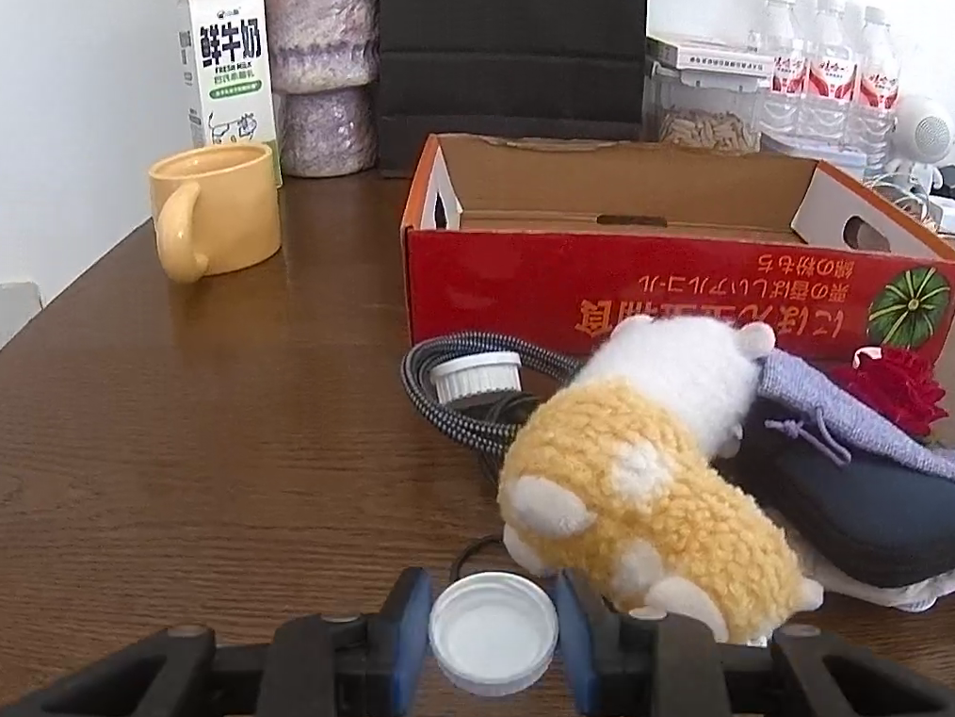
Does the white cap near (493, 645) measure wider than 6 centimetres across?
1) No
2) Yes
1

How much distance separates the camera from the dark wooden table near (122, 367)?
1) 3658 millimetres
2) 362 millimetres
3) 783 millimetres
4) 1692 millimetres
2

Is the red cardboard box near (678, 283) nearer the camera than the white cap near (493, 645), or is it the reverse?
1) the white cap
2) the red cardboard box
1

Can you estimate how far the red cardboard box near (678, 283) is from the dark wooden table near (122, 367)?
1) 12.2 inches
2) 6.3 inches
1

